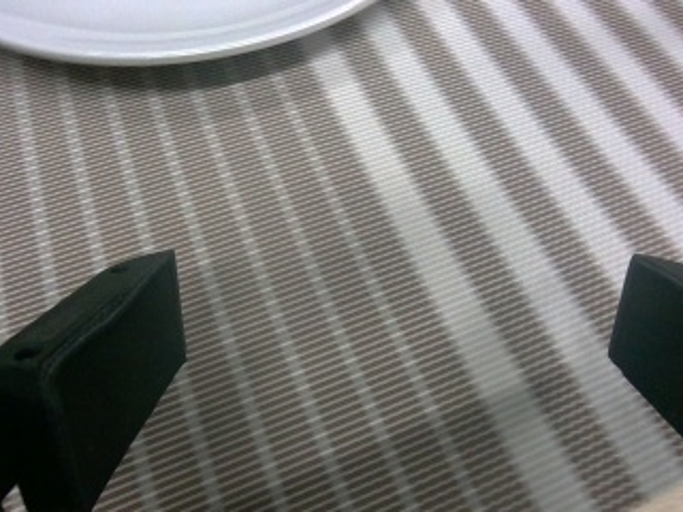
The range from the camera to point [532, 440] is 10.3 centimetres.
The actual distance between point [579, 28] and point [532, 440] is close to 13.9 centimetres.
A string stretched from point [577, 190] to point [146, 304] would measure 11.6 centimetres.
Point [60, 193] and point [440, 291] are 10.9 centimetres apart.
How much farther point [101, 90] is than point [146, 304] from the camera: 7.0 centimetres.
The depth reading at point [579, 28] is 15.9 centimetres.
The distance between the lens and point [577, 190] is 13.1 centimetres.
